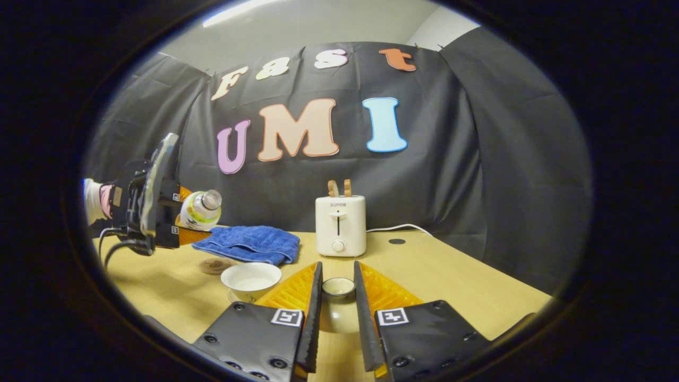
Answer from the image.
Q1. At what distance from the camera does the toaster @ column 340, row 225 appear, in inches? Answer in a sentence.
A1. That's 17.4 inches.

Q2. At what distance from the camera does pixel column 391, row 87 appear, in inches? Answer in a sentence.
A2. That's 28.5 inches.

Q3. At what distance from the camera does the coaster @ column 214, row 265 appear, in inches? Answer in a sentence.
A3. That's 11.5 inches.

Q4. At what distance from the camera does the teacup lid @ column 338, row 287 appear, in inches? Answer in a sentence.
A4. That's 4.8 inches.

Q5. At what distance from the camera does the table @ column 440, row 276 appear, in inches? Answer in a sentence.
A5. That's 10.8 inches.

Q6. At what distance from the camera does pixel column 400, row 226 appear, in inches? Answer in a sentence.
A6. That's 28.8 inches.

